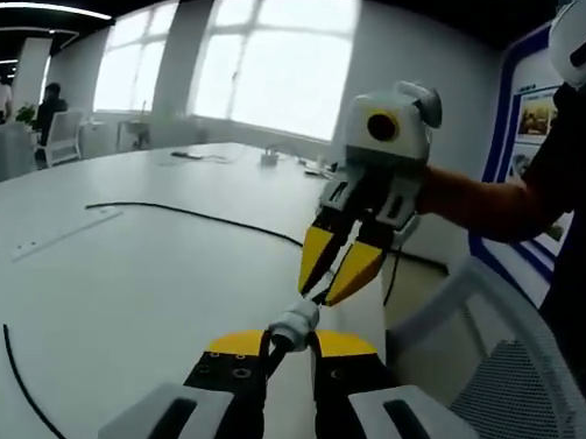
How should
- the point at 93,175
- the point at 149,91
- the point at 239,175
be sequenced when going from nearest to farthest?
1. the point at 93,175
2. the point at 239,175
3. the point at 149,91

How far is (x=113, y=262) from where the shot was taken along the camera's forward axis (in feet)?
1.027

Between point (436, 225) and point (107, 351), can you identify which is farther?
point (436, 225)

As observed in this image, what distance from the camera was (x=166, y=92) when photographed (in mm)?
2670

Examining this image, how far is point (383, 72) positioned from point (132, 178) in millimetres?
2300

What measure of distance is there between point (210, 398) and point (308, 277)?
0.386 feet

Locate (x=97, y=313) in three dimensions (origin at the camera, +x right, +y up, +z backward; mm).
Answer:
(-242, -117, -217)

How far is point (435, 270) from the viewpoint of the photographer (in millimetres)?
2314

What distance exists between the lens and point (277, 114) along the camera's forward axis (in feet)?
7.882

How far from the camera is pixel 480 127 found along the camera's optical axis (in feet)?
5.893

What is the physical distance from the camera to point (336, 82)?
2145 mm

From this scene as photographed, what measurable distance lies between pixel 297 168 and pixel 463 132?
1770mm

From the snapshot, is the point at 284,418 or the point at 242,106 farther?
the point at 242,106

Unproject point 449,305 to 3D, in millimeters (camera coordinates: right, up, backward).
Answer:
(203, -111, -259)

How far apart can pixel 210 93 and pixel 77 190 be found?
2.503 m

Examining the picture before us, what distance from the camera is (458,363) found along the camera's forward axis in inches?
7.65

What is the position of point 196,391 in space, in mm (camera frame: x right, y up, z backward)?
(-28, -50, -55)

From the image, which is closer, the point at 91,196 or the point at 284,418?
the point at 284,418

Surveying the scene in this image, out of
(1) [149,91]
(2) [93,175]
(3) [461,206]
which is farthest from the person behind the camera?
(1) [149,91]

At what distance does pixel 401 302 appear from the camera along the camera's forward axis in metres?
1.722

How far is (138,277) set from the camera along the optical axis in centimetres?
30.5

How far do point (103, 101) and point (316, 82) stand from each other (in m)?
3.758

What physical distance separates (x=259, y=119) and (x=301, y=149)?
1.881 ft
